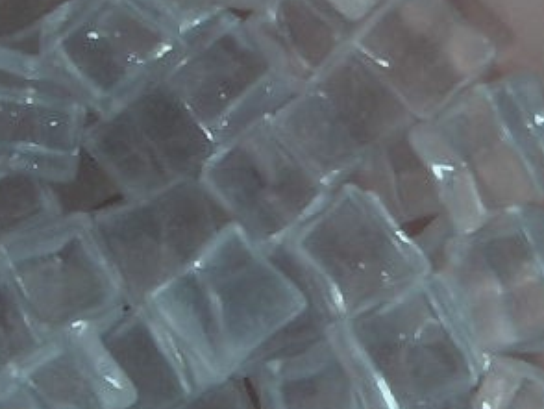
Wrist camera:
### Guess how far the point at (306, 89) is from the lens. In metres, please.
Roughly 0.195 metres.

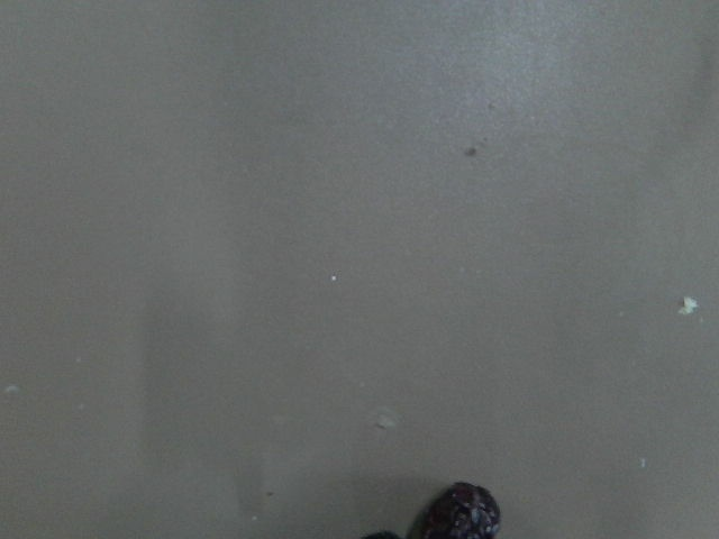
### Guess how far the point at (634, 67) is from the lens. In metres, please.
Roughly 0.175 metres.

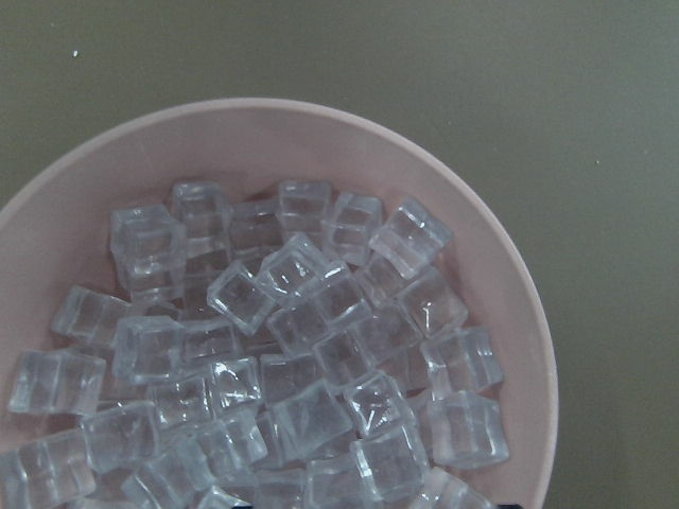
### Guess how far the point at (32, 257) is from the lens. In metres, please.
Roughly 0.170 metres.

